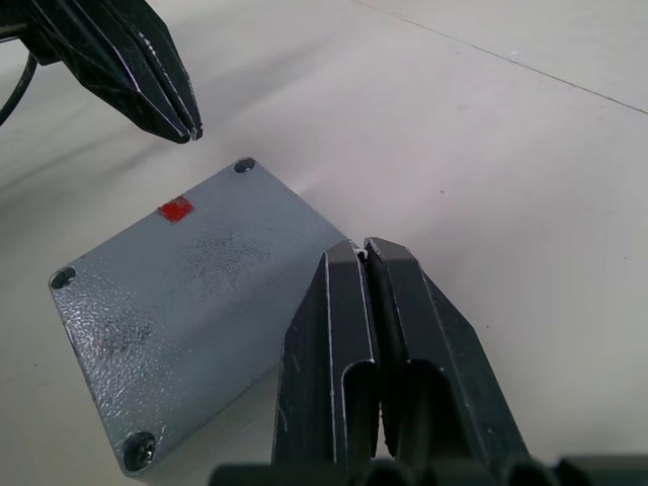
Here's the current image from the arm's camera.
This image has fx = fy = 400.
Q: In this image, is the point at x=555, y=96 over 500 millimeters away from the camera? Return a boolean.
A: False
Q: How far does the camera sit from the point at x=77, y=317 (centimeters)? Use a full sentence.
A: The distance from the camera to the point at x=77, y=317 is 11 centimeters.
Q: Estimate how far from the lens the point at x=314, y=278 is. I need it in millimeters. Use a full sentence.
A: Relative to the camera, the point at x=314, y=278 sits at a depth of 77 millimeters.
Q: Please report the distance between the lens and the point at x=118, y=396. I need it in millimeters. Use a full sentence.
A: From the viewpoint of this photo, the point at x=118, y=396 is 97 millimeters away.
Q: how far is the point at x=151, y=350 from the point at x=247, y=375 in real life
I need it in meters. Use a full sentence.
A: distance from the point at x=247, y=375 to the point at x=151, y=350 is roughly 0.03 meters
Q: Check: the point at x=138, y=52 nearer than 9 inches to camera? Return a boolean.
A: True
